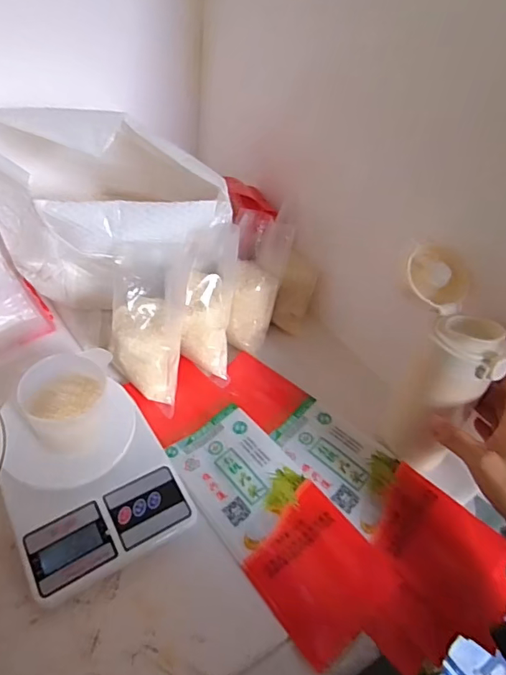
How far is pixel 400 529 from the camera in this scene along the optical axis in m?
0.49

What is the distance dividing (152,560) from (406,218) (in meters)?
0.45

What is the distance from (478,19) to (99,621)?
0.65 m

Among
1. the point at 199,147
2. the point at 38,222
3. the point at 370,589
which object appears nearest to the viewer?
the point at 370,589

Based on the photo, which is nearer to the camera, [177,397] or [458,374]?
[458,374]

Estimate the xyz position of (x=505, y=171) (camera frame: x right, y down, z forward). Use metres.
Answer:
(0.239, -0.159, 0.477)

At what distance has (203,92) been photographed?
2.470ft

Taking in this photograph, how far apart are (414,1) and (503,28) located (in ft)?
0.39

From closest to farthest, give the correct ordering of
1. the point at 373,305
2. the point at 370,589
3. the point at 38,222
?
the point at 370,589, the point at 38,222, the point at 373,305

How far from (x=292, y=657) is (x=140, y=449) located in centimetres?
21.9

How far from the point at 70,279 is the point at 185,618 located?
40.8cm

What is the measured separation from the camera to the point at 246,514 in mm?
488

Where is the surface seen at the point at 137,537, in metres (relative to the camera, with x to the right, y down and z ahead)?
(-0.106, 0.180, 0.454)

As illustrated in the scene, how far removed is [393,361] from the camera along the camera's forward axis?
0.62 meters

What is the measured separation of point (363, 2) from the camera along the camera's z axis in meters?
0.57

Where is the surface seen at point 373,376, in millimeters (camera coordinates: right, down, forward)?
(150, 47, 644)

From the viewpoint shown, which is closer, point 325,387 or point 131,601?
point 131,601

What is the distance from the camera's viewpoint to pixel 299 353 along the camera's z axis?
69.9 cm

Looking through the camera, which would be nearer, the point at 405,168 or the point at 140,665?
the point at 140,665

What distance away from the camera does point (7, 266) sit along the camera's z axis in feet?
2.16

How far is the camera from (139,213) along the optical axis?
526 millimetres

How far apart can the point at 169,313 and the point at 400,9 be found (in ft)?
1.41

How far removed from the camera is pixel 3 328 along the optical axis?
586 mm
